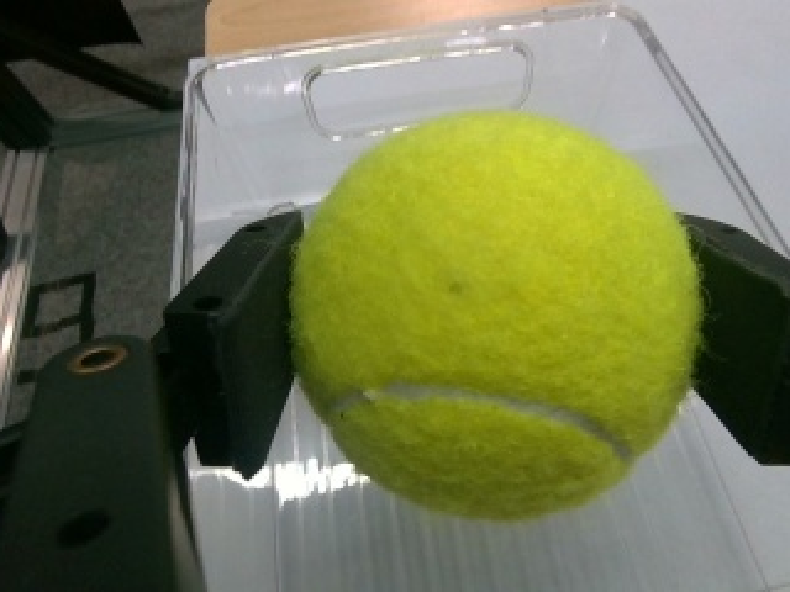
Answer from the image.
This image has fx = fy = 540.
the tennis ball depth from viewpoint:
6 cm.
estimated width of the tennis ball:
6 cm.
